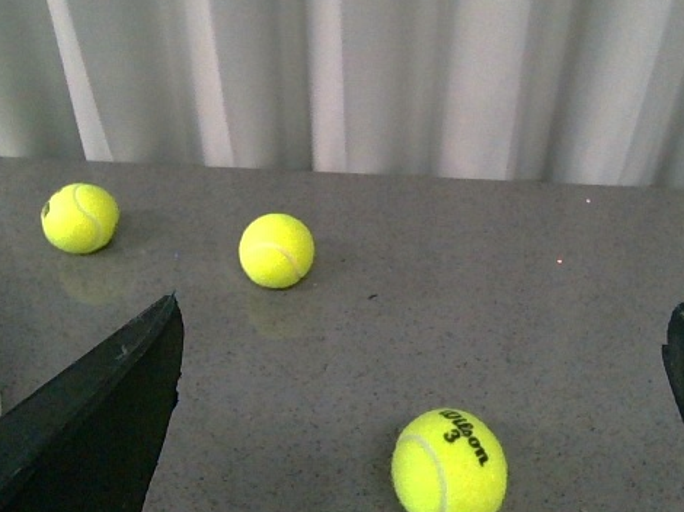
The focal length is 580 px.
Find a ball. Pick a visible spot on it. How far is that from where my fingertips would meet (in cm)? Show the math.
Where the fingertips would meet: at (413, 316), depth ≈ 10.0 cm
Ball: at (448, 461), depth ≈ 31.7 cm
Ahead = object depth - fingertip depth = 31.7 - 10.0 = 21.7 cm
Right of the fingertips ≈ 3.7 cm
Down from the fingertips ≈ 12.9 cm
Distance = sqrt(ahead^2 + right^2 + down^2) = sqrt(21.7^2 + 3.7^2 + 12.9^2) = 25.5 cm
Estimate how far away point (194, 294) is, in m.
0.525
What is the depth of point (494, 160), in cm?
71.5
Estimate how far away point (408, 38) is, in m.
0.655
